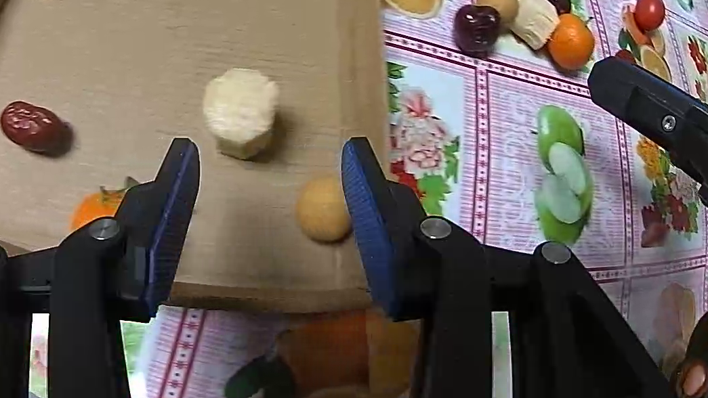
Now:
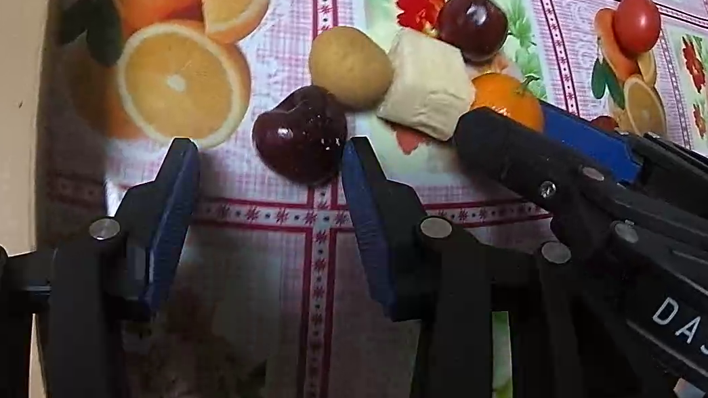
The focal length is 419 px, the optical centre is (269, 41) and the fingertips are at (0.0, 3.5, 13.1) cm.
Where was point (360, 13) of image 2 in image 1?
out of view
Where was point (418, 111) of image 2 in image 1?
[530, 23]
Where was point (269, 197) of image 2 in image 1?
[456, 48]
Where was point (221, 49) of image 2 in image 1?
out of view
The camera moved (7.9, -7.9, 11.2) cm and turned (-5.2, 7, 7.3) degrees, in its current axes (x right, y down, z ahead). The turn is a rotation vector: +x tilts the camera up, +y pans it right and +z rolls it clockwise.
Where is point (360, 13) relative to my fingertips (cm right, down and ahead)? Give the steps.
In image 1: out of view, so can't triangulate
Depth by eye ~ 16.3 cm
Right of the camera = (x - centre x) * depth / focal length = (360 - 269) * 16.3 / 419 = 3.5 cm
Down from the camera = (y - centre y) * depth / focal length = (13 - 41) * 16.3 / 419 = -1.1 cm
From the fingertips = (right, down, depth) - fingertips = (3.5, -1.1, 16.3) - (0.0, 3.5, 13.1) = (3.5, -4.6, 3.2) cm
Between the fingers? no
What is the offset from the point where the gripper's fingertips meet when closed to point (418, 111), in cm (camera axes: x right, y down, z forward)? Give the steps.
In image 1: (530, 23)
Lens distortion: too large to triangulate
Depth by eye ~ 12.5 cm
Right of the camera ~ 4.7 cm
Down from the camera ~ 2.2 cm
From the fingertips = (right, down, depth) - fingertips = (4.7, 2.2, 12.5) - (0.0, 3.5, 13.1) = (4.7, -1.3, -0.6) cm
Between the fingers? maybe
